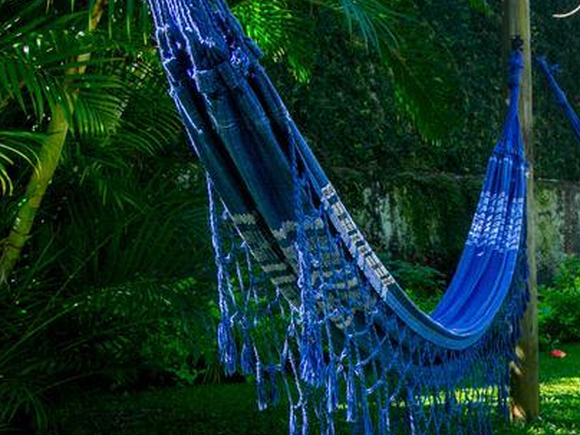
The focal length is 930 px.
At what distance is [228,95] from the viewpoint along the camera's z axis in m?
1.52

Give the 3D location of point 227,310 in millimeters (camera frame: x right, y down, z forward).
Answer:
(-102, 159, 1593)

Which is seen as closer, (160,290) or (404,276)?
(160,290)

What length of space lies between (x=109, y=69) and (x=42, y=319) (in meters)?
0.71

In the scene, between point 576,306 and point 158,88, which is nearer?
point 158,88

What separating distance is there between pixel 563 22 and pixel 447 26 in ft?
4.73

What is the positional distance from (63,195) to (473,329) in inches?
52.4

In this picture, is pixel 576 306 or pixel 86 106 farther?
pixel 576 306

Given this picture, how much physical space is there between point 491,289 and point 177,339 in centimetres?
173

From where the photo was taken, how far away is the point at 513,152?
300cm

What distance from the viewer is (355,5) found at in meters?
2.33

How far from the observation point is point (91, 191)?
2.90 metres

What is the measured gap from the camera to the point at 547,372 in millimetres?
4465

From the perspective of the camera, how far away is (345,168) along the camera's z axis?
592 cm

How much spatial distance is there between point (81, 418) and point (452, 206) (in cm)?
353

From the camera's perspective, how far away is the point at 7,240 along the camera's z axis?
2.59 metres

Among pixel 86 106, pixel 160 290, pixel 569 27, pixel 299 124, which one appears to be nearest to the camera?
pixel 86 106

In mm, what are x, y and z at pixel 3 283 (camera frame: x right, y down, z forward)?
(-753, 184, 2641)

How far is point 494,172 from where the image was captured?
2962 millimetres

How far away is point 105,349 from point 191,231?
0.47 metres

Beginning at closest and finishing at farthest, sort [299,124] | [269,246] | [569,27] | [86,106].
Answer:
[269,246] < [86,106] < [299,124] < [569,27]

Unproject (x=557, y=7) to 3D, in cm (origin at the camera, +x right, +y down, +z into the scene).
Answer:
(219, -172, 751)

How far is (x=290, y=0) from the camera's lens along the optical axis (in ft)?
11.3
